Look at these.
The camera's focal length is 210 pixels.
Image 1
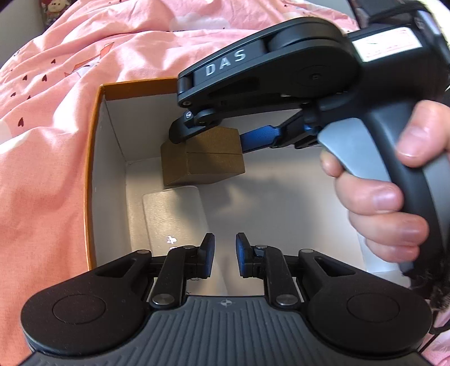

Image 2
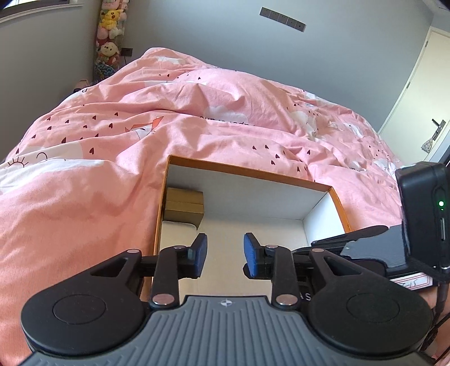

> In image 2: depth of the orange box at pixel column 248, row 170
31.8 centimeters
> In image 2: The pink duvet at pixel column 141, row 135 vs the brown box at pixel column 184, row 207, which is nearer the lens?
the brown box
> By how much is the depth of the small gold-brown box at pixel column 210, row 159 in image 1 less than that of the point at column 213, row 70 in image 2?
50.6 centimeters
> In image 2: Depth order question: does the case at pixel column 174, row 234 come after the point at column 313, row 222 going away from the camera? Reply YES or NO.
NO
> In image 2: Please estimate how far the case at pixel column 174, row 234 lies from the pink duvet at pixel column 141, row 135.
25.1 centimeters
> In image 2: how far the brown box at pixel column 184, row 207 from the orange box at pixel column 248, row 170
10.9 centimeters
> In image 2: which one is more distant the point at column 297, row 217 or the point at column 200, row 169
the point at column 297, row 217
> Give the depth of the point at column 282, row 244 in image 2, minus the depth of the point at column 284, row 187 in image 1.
12.5 centimeters
